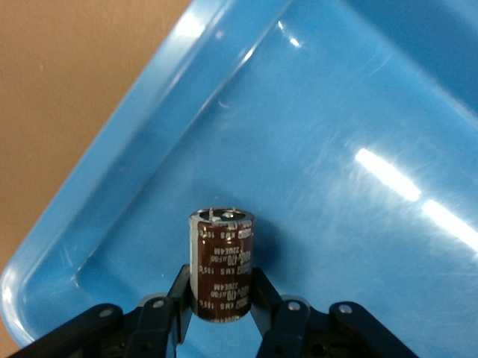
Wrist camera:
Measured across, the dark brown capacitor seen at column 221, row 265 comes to 0.028 m.
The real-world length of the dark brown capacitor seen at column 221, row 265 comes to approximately 0.050 m.
